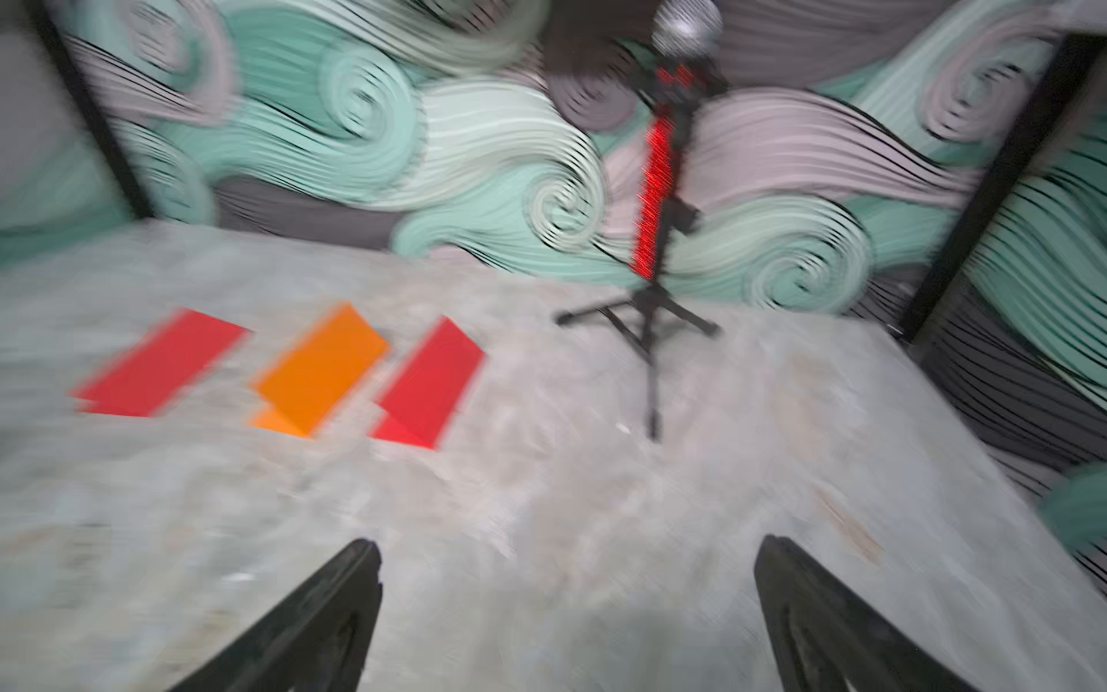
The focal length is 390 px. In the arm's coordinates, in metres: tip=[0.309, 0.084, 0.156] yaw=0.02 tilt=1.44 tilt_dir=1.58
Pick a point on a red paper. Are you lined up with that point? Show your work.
Red paper: pixel (421, 397)
Going straight down, the gripper lands: below the picture
Offset right in the picture: about -0.127 m
Offset up in the picture: about 0.215 m
Picture right, in the arm's axes = (cos(yaw), sin(yaw)) = (cos(0.02), sin(0.02)) = (1.000, 0.020)
Picture up, in the arm's axes = (-sin(yaw), cos(yaw)) = (-0.020, 1.000)
Move = offset right * picture right + offset up * picture up = -0.127 * (1.000, 0.020) + 0.215 * (-0.020, 1.000) = (-0.131, 0.212) m
Goal = tip + move = (0.309, 0.084) + (-0.131, 0.212) = (0.178, 0.296) m
Distance to move = sqrt((-0.131)^2 + 0.212^2) = 0.249 m
Lined up (within 0.02 m)? 0.249 >= 0.02, so no
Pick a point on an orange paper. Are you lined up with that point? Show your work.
Orange paper: pixel (317, 373)
Going straight down, the gripper lands: below the picture
Offset right in the picture: about -0.222 m
Offset up in the picture: about 0.225 m
Picture right, in the arm's axes = (cos(yaw), sin(yaw)) = (cos(0.02), sin(0.02)) = (1.000, 0.020)
Picture up, in the arm's axes = (-sin(yaw), cos(yaw)) = (-0.020, 1.000)
Move = offset right * picture right + offset up * picture up = -0.222 * (1.000, 0.020) + 0.225 * (-0.020, 1.000) = (-0.227, 0.221) m
Goal = tip + move = (0.309, 0.084) + (-0.227, 0.221) = (0.082, 0.305) m
Distance to move = sqrt((-0.227)^2 + 0.221^2) = 0.317 m
Lined up (within 0.02 m)? 0.317 >= 0.02, so no
